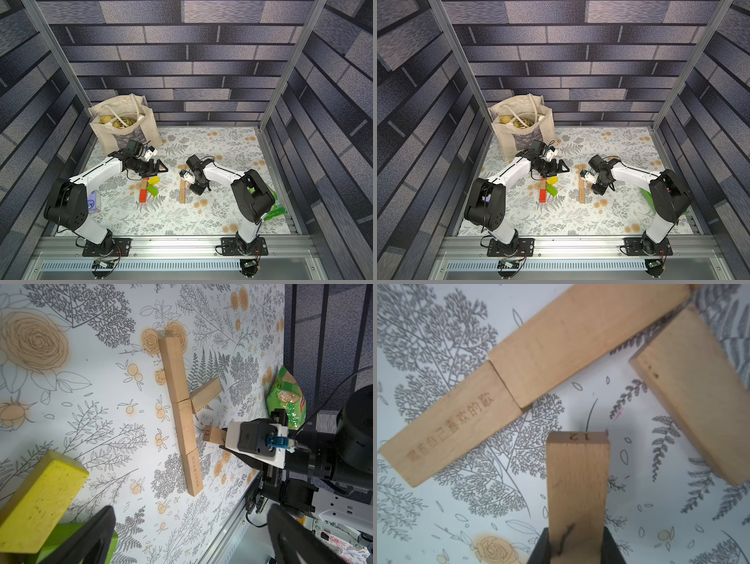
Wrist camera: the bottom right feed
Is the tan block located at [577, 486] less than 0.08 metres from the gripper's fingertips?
Yes.
